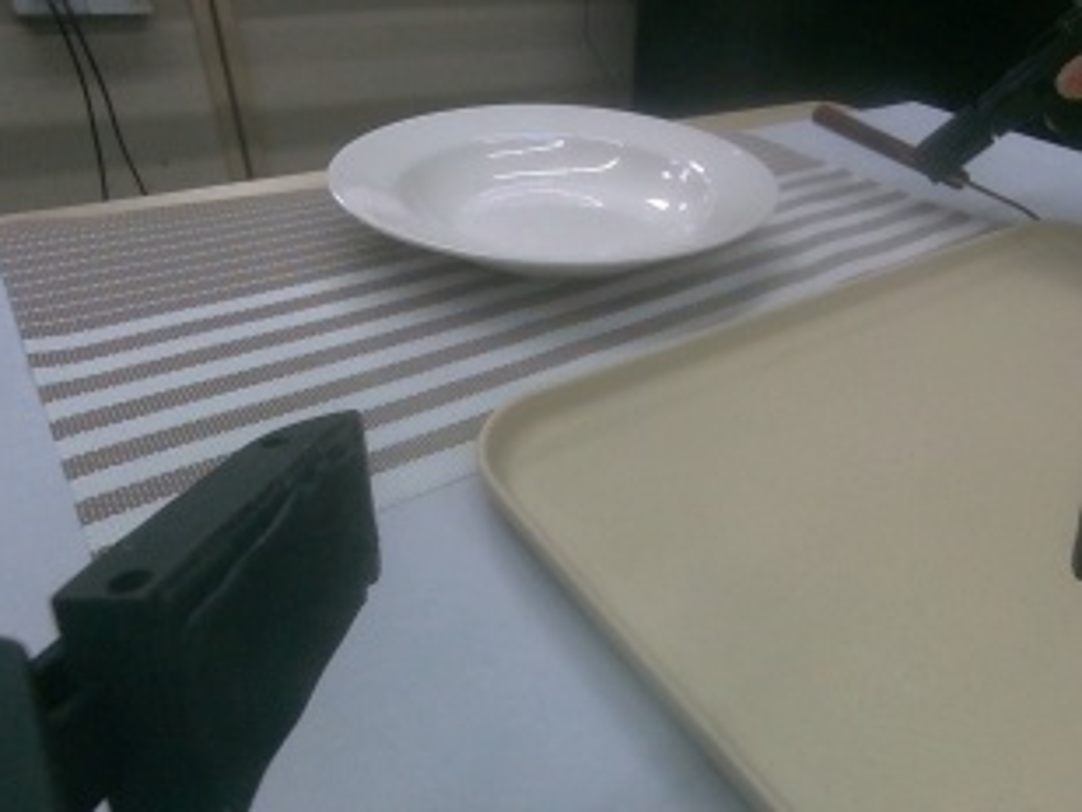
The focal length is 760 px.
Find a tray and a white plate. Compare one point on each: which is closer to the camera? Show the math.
Tray: pixel (789, 491), depth ≈ 23.6 cm
White plate: pixel (530, 190), depth ≈ 41.6 cm
Depths: 23.6 < 41.6
Answer: tray
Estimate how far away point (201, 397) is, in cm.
25.9
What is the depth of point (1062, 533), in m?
0.23
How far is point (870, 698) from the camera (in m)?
0.18
